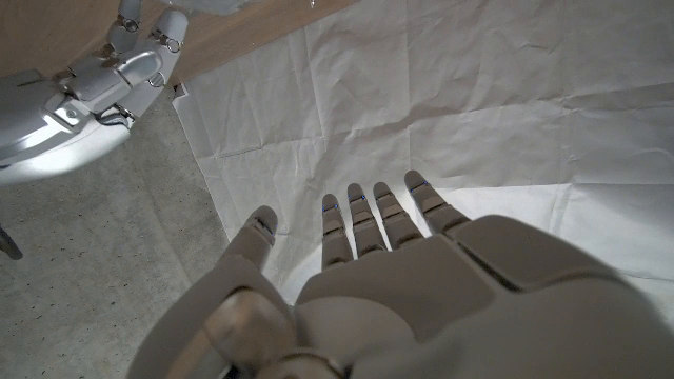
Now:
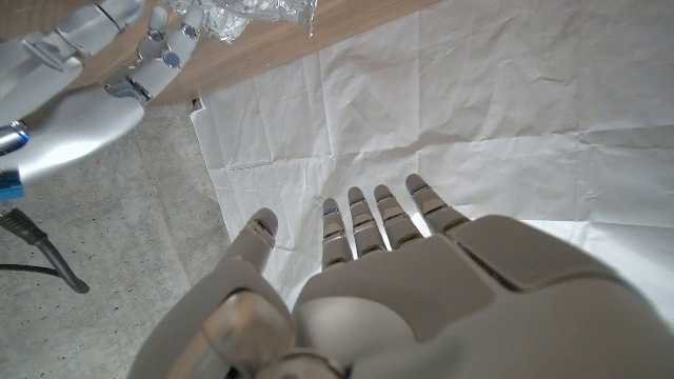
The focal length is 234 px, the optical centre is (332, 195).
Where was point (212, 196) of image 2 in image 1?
[202, 185]
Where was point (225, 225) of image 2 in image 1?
[218, 215]
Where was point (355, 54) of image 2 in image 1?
[342, 29]
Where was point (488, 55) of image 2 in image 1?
[475, 24]
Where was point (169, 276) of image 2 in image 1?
[164, 268]
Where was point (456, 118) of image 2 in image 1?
[445, 90]
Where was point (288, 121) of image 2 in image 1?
[276, 103]
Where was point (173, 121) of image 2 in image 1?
[154, 109]
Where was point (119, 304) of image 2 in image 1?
[115, 299]
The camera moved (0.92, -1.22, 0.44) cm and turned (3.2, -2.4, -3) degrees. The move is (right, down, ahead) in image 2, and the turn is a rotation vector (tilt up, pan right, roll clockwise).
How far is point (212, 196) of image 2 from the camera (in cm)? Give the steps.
In image 1: (202, 185)
Lens distortion: small
With the camera's turn undone = (202, 185) rotated by (-3.2, 2.4, 3) degrees = (215, 192)
Parallax in y = 192 - 196 = -4 px, too small to triangulate
Depth by eye ≈ 101.9 cm
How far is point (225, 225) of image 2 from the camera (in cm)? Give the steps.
In image 1: (218, 215)
Lens distortion: small
With the camera's turn undone = (218, 215) rotated by (-3.2, 2.4, 3) degrees = (228, 222)
Parallax in x = 228 - 225 = 3 px, too small to triangulate
Depth by eye ≈ 106.5 cm
